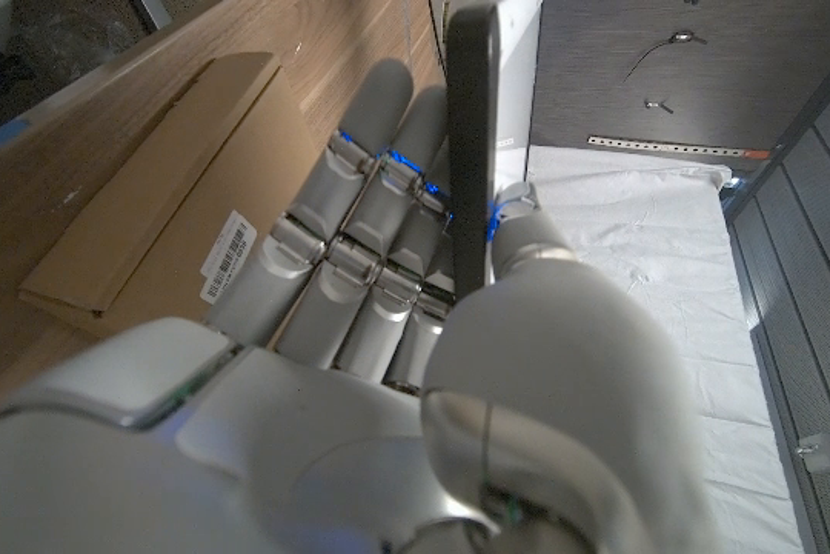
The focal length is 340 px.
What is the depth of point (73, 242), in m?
0.21
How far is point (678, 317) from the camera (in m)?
0.84
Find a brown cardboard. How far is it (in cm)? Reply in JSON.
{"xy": [225, 159], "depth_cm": 24.3}
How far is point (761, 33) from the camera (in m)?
1.56
